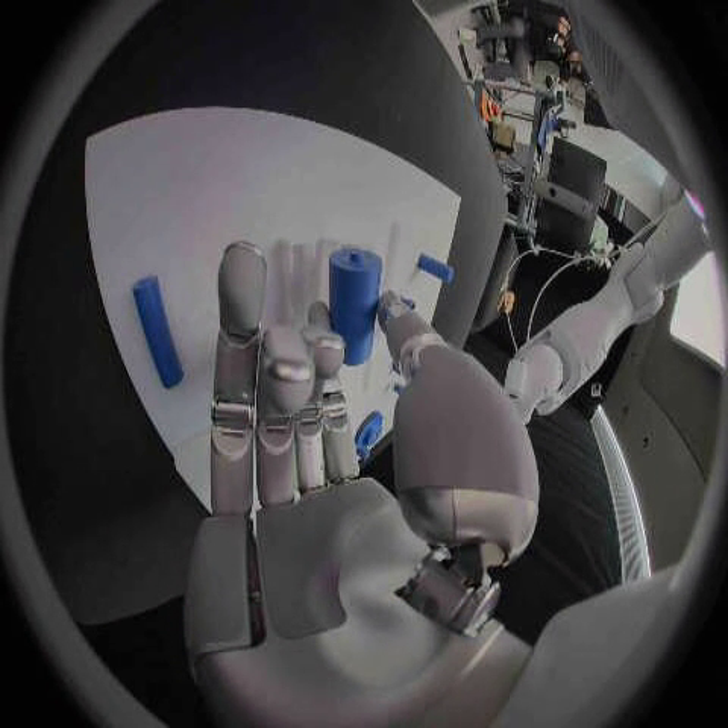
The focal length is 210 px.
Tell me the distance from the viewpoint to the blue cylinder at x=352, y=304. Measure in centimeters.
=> Somewhere near 11.8 cm.
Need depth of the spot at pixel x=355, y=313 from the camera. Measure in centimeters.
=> It's roughly 12.1 cm from the lens.
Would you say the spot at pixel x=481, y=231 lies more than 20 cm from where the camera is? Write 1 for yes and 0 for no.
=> 1
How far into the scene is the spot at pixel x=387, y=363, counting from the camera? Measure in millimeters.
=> The camera is 284 mm from the spot at pixel x=387, y=363.
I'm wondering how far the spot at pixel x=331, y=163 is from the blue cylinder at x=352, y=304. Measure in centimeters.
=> Roughly 8.4 cm.
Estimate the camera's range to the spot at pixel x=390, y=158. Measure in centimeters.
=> I'd say 14.3 cm.
